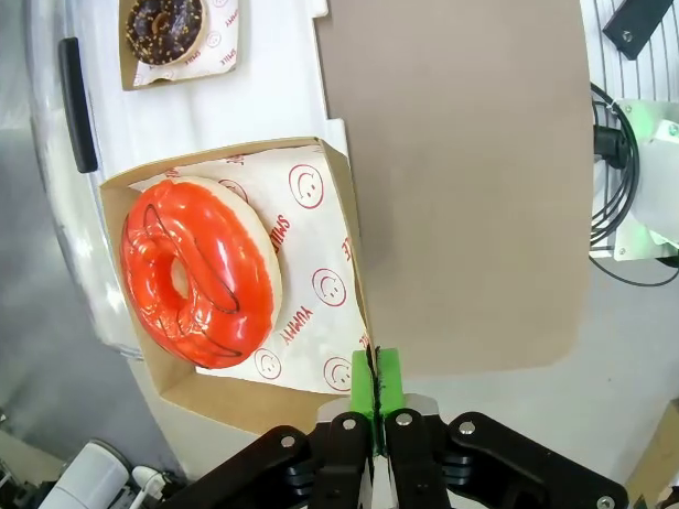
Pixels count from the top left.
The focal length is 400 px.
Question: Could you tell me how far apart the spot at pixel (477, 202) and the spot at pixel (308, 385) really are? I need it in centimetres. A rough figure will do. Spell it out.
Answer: Twenty-seven centimetres.

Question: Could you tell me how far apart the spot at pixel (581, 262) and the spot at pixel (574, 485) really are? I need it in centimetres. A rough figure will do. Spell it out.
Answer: Thirty-eight centimetres.

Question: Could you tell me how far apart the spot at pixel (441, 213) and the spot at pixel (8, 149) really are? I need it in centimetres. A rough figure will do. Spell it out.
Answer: Two hundred eleven centimetres.

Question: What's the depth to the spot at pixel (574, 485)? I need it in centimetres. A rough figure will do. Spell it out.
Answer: Seven centimetres.

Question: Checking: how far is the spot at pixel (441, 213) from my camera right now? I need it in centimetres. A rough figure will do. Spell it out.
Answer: Thirty-nine centimetres.

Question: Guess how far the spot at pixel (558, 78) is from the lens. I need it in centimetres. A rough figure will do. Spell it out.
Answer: Thirty-two centimetres.

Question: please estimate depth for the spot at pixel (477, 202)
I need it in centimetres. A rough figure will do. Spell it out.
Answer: Thirty-eight centimetres.

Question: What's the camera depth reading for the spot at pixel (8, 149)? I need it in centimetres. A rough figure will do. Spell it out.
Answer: One hundred forty-five centimetres.

